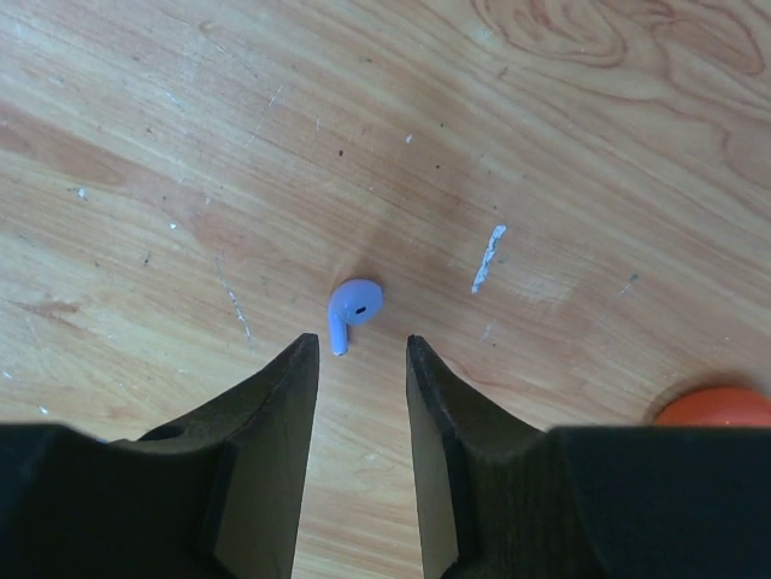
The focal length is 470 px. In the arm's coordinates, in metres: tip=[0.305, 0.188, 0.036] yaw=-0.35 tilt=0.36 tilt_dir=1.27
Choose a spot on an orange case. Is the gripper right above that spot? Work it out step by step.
Orange case: pixel (721, 407)
Spot straight below the gripper: (364, 320)
Gap right in the picture ≈ 0.132 m
Gap up in the picture ≈ -0.032 m
Picture right, in the arm's axes = (cos(yaw), sin(yaw)) = (cos(-0.35), sin(-0.35)) = (0.939, -0.343)
Picture up, in the arm's axes = (-sin(yaw), cos(yaw)) = (0.343, 0.939)
Move = gap right × picture right + gap up × picture up = 0.132 × (0.939, -0.343) + (-0.032) × (0.343, 0.939) = (0.113, -0.075) m
New position = tip + move = (0.305, 0.188) + (0.113, -0.075) = (0.418, 0.113) m
Distance to move = √(0.113² + (-0.075)²) = 0.136 m
Lined up (within 0.02 m)? 0.136 ≥ 0.02, so no
